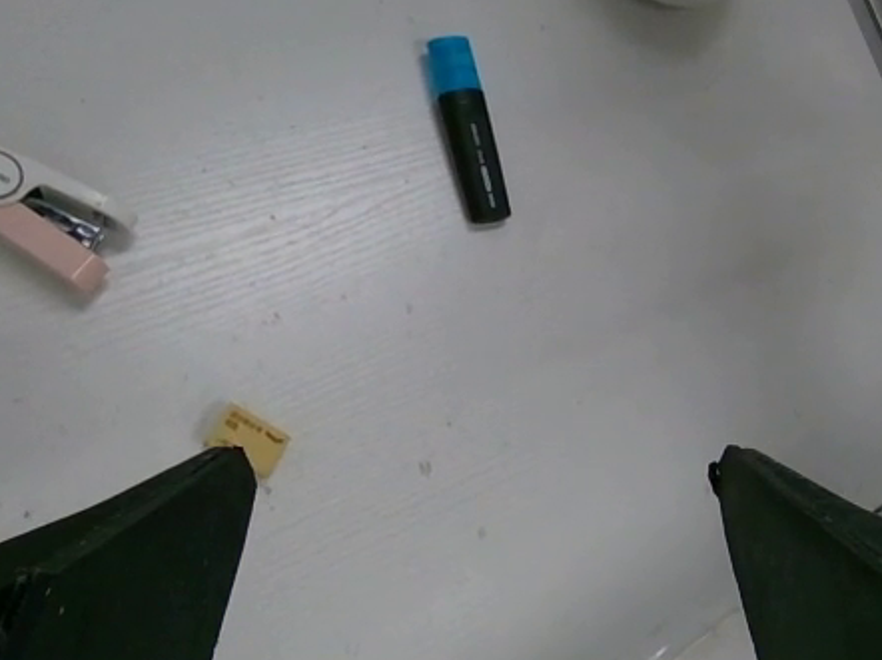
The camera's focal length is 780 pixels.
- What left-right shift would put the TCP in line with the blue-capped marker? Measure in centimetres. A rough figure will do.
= left: 3
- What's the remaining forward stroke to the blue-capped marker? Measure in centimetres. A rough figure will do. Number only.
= 32
